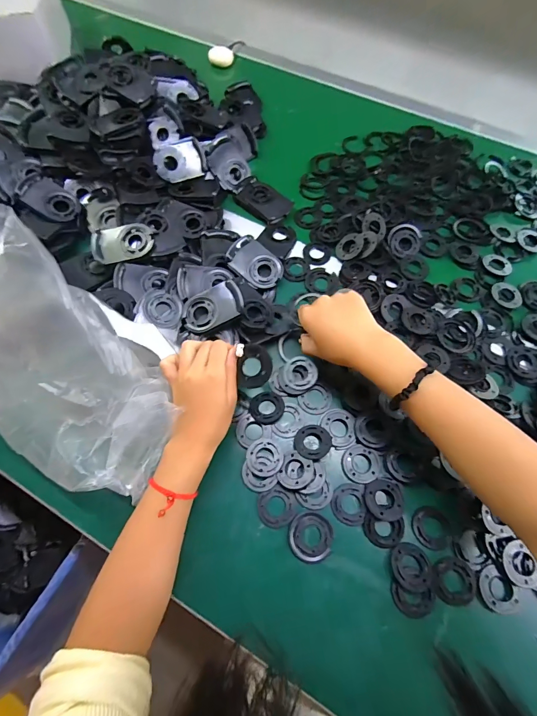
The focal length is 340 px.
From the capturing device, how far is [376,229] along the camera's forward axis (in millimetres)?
533

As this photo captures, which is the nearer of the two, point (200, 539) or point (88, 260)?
point (200, 539)

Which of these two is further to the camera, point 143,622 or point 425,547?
point 425,547

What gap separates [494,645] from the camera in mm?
327

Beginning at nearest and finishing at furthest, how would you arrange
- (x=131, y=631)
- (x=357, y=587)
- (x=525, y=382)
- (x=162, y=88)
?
(x=131, y=631) → (x=357, y=587) → (x=525, y=382) → (x=162, y=88)

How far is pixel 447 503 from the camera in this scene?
397mm

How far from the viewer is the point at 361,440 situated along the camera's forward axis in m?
0.414

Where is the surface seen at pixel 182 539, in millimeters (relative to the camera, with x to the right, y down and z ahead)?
(-91, 192, 361)

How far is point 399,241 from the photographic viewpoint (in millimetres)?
536

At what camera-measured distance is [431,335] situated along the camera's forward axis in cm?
45.9

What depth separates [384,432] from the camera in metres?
0.427

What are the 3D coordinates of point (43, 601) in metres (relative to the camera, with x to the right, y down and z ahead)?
(-0.392, 0.423, 0.593)

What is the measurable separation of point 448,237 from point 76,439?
1.964 ft

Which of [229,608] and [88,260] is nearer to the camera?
[229,608]

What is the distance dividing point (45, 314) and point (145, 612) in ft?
0.991

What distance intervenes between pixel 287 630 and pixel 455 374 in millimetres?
353

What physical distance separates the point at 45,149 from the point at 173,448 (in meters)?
0.501

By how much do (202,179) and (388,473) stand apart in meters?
0.536

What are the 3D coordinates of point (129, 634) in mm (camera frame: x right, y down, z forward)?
(-135, 267, 330)

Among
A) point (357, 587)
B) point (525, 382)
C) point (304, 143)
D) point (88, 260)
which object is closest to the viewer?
point (357, 587)

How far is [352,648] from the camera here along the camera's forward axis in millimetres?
341

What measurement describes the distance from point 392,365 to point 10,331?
35.5 centimetres

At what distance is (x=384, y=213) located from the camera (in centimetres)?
54.9
